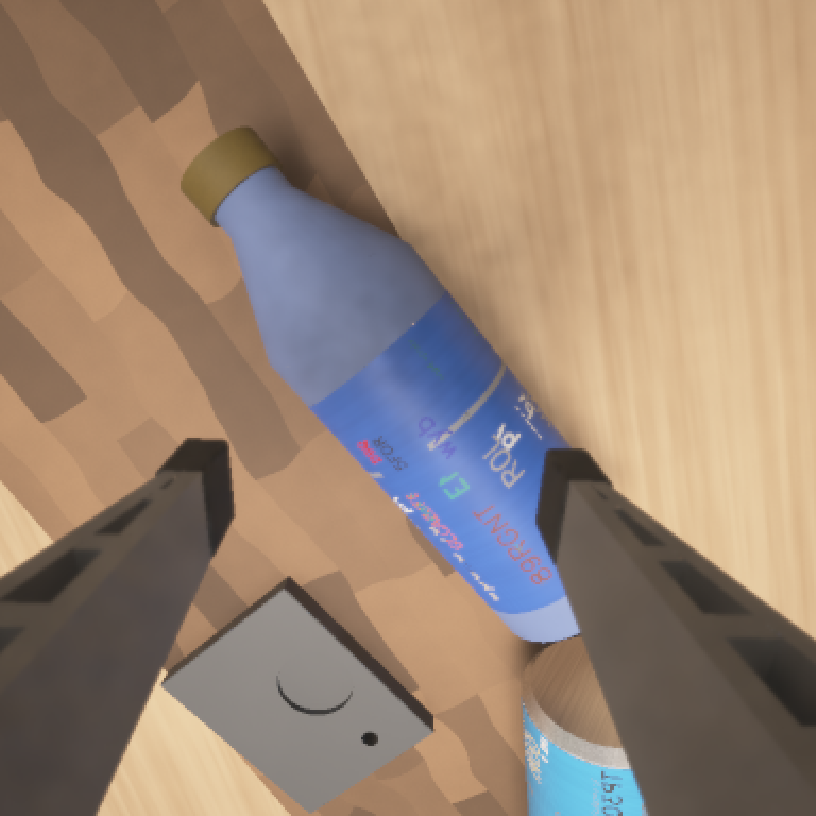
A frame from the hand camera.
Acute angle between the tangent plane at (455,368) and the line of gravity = 53°
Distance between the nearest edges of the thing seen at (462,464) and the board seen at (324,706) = 8 cm
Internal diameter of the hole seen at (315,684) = 4 cm
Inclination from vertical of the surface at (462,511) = 74°
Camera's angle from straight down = 15°
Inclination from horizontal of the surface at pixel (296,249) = 28°
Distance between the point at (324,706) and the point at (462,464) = 17 cm
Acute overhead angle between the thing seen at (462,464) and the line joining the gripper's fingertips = 48°
